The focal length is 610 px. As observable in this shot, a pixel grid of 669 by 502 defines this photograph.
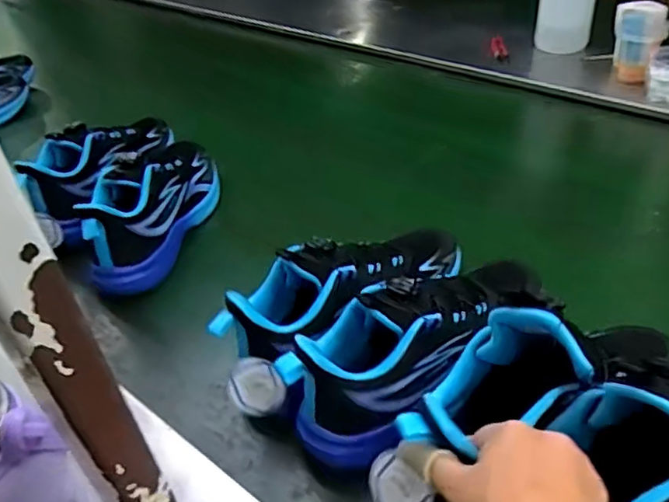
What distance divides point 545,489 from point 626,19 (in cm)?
93.3

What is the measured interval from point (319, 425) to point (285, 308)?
5.45 inches

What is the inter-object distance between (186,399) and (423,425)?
0.986ft

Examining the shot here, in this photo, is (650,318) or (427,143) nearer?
(650,318)

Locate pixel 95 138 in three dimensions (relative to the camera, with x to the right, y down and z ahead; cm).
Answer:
(-30.5, -14.3, 77.3)

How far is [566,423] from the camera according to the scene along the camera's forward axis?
0.406 meters

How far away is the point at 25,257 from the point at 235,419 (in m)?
0.424

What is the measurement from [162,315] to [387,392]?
0.339 meters

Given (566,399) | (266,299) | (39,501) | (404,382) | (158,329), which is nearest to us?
(39,501)

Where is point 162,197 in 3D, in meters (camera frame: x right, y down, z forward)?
(-0.202, -0.063, 0.713)

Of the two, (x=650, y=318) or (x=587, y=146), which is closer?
(x=650, y=318)

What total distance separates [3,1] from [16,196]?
8.496ft

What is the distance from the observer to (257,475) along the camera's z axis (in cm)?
50.6

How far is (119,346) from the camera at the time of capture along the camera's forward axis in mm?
651

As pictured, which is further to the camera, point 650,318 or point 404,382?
point 650,318

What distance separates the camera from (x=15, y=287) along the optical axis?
6.64 inches

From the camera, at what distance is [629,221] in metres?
0.867

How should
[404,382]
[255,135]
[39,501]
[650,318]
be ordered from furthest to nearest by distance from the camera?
[255,135], [650,318], [404,382], [39,501]

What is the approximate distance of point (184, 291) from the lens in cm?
72.8

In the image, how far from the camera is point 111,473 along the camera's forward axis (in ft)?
0.746

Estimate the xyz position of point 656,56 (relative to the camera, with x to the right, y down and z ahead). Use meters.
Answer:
(0.487, -0.294, 0.914)

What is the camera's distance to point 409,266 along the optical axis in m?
0.601

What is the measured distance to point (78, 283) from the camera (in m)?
0.717
